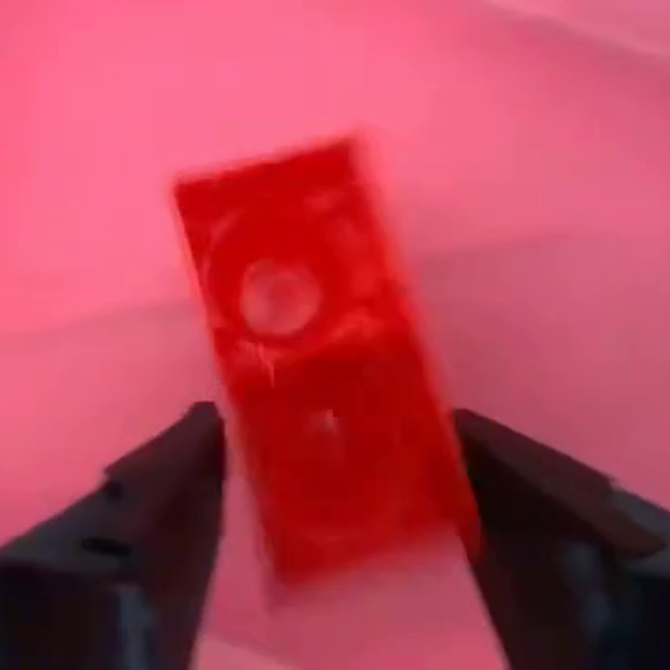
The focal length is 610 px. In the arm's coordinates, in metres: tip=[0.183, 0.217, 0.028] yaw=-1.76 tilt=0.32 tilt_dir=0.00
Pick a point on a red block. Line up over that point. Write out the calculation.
Red block: pixel (350, 447)
Going straight down, the gripper lands at: (334, 445)
Offset right in the picture: about 0.002 m
Offset up in the picture: about 0.004 m
Picture right, in the arm's axes = (cos(yaw), sin(yaw)) = (cos(-1.76), sin(-1.76)) = (-0.188, -0.982)
Picture up, in the arm's axes = (-sin(yaw), cos(yaw)) = (0.982, -0.188)
Move = offset right * picture right + offset up * picture up = 0.002 * (-0.188, -0.982) + 0.004 * (0.982, -0.188) = (0.004, -0.003) m
Goal = tip + move = (0.183, 0.217) + (0.004, -0.003) = (0.187, 0.214) m
Distance to move = sqrt(0.004^2 + (-0.003)^2) = 0.005 m
Lined up before the move (within 0.02 m)? 0.005 < 0.02, so yes
